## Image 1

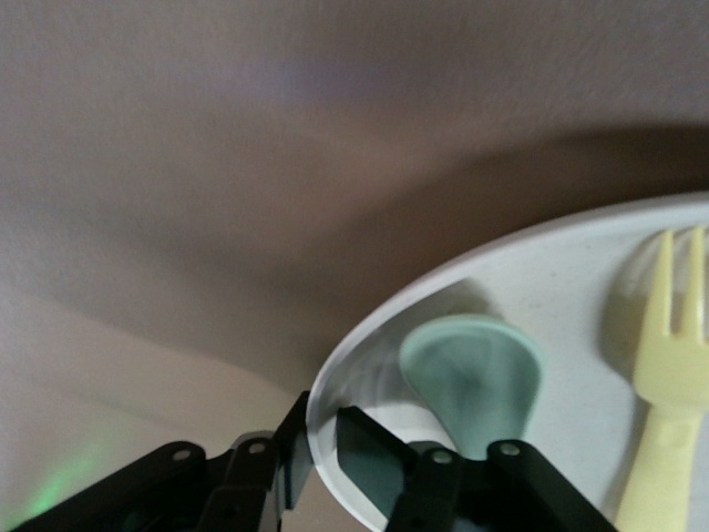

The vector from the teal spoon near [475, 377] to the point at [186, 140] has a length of 4.1 in.
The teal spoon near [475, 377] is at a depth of 5.0 in.
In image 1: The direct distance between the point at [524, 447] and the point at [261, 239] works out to 3.5 in.
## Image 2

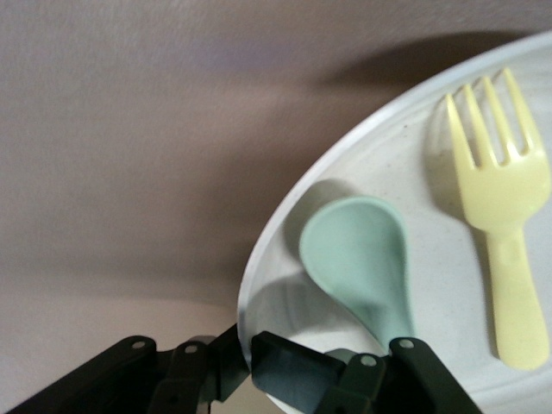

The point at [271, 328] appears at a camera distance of 5.7 in.
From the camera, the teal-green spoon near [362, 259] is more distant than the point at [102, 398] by 1.8 in.
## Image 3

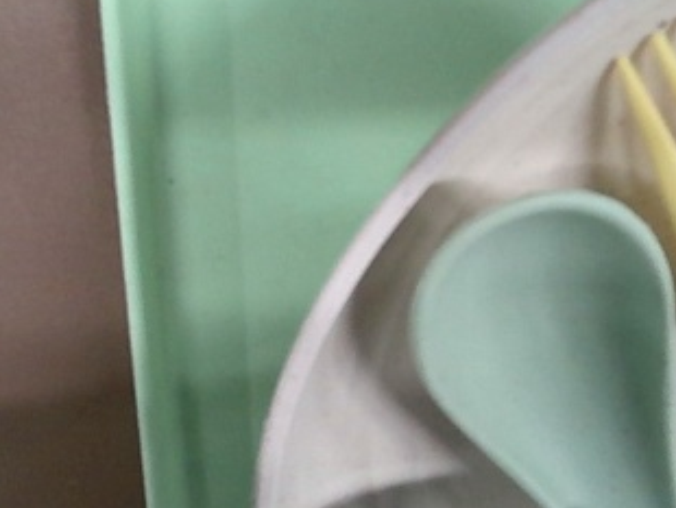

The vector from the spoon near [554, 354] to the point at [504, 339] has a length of 0.4 in.
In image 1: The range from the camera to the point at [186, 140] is 4.4 in.
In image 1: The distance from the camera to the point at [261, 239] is 5.0 in.
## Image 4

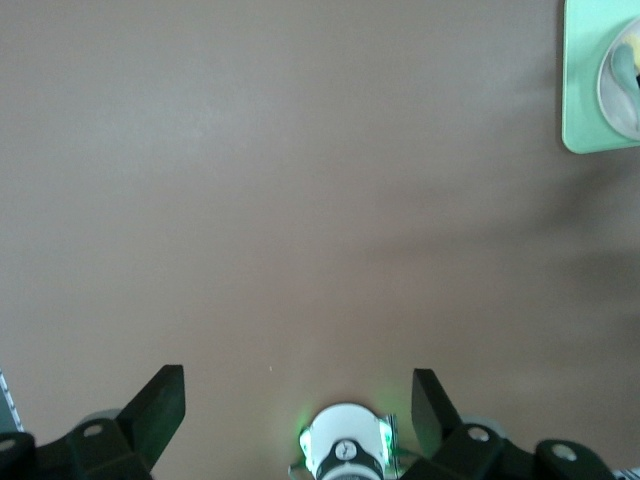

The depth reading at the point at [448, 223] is 27.2 in.
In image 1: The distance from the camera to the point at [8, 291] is 6.7 in.
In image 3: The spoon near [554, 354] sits 5.4 in from the camera.
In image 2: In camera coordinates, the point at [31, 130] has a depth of 5.2 in.
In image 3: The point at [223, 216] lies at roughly 6.9 in from the camera.
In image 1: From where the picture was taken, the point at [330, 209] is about 4.5 in away.
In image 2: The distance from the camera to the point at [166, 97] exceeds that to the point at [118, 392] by 1.1 in.
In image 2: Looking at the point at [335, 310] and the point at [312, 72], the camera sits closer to the point at [312, 72].
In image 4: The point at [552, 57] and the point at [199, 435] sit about 37.5 in from each other.
